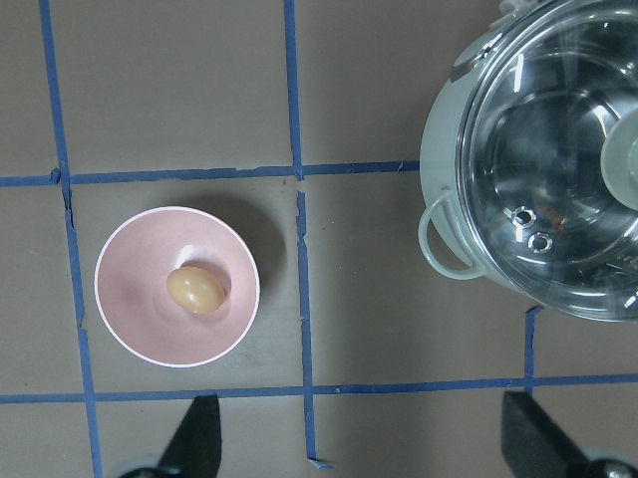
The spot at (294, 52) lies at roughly 45.4 centimeters from the camera.
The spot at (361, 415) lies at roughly 50.8 centimeters from the camera.
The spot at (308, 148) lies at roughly 46.7 centimeters from the camera.
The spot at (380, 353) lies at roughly 49.8 centimeters from the camera.
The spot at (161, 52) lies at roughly 45.4 centimeters from the camera.
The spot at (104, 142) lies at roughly 46.7 centimeters from the camera.
